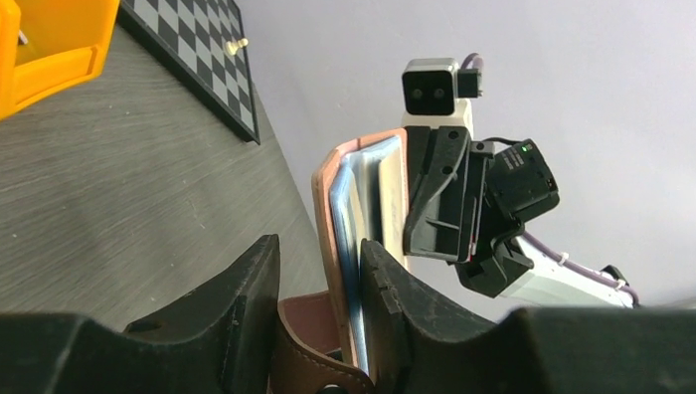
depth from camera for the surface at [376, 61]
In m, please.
~0.780 m

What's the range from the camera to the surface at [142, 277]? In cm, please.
~34.2 cm

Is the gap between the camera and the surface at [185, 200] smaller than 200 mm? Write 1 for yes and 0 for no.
0

